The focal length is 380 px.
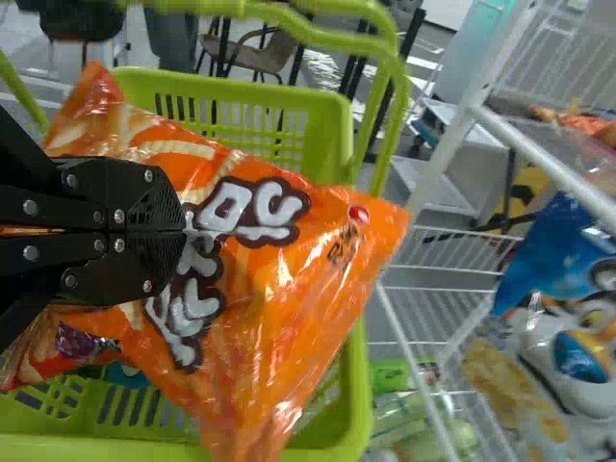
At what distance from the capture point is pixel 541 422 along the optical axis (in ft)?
1.255

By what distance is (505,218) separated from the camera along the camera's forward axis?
1459mm

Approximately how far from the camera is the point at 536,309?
0.414 meters

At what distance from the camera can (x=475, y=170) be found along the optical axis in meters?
2.236

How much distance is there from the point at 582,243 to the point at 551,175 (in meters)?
0.141

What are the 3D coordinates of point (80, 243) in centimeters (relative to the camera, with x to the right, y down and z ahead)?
(-7.1, 0.4, 11.5)

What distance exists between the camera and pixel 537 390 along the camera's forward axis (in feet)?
1.277

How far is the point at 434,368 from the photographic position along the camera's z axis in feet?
2.378

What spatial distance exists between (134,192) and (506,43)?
14.60 inches

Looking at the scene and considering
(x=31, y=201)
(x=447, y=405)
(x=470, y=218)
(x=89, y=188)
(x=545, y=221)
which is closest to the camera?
(x=31, y=201)

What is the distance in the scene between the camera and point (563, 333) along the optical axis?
0.387 metres

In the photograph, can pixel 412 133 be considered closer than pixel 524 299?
No

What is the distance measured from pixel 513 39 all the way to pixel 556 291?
261 millimetres

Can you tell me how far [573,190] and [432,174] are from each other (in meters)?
0.178

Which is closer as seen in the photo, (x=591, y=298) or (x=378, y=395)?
(x=591, y=298)

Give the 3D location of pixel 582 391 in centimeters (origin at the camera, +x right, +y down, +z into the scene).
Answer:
(25.9, 15.6, 36.0)

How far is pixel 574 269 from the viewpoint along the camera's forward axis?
392 mm

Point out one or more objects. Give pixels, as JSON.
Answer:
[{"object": "orange bag", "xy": [318, 260]}]
